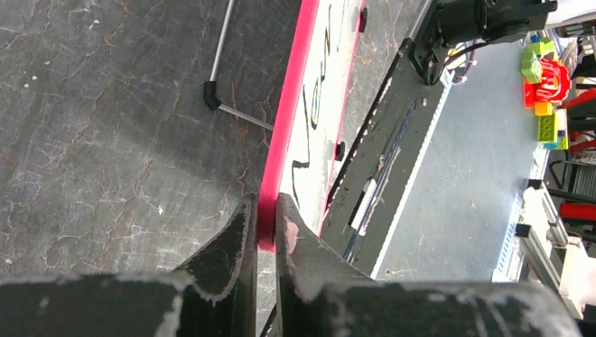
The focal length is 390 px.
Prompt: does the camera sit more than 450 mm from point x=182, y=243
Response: no

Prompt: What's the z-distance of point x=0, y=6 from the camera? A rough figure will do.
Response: 232 mm

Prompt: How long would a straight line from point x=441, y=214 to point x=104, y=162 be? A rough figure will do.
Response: 505 mm

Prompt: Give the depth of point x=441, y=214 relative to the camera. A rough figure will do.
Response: 621 mm

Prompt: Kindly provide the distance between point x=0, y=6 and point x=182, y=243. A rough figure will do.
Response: 214 mm

